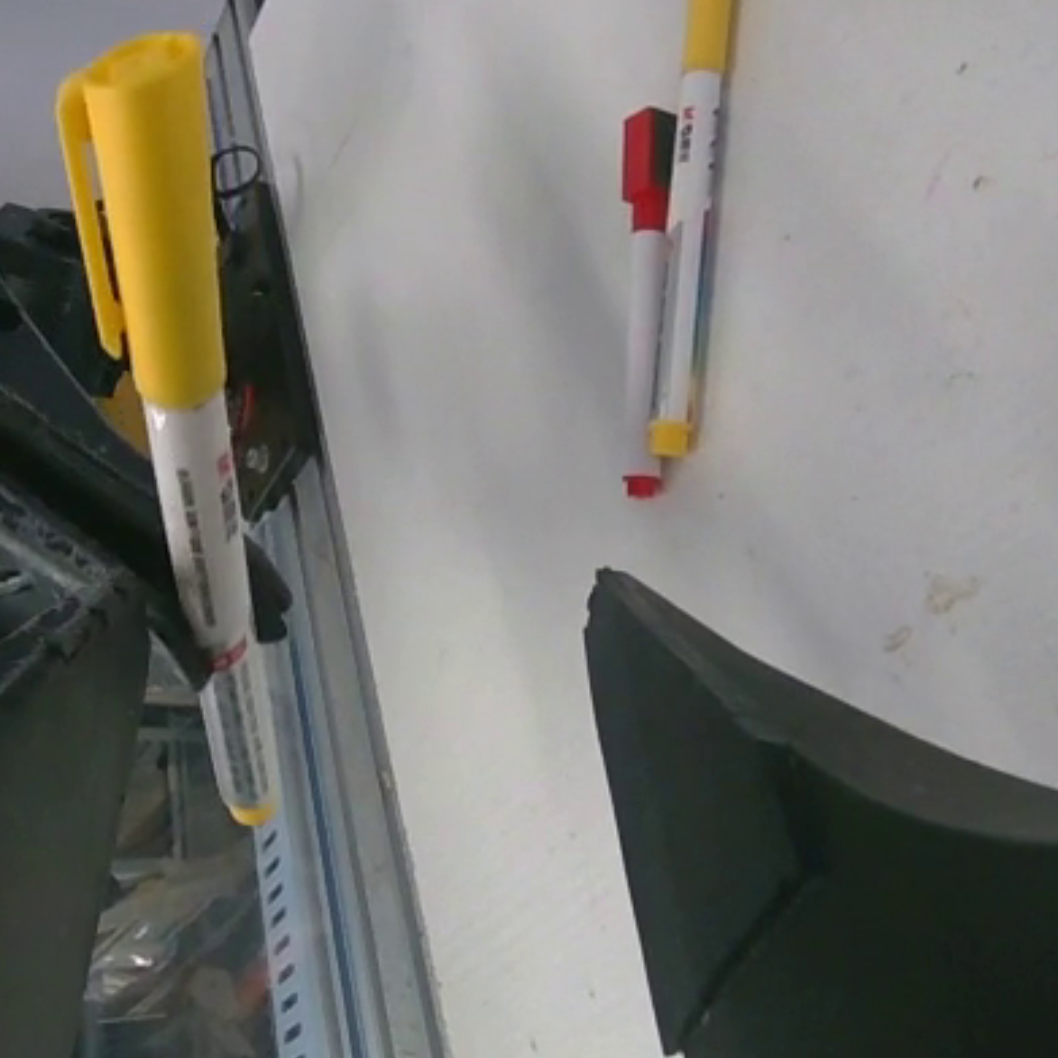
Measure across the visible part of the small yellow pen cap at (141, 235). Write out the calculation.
Actual size ≈ 4.1 cm
Edges: (127, 41), (154, 403)
Size in pixels = √((154 − 127)² + (403 − 41)²) = 363 px
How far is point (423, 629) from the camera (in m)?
0.36
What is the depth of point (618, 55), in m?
0.32
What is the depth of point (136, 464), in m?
0.17
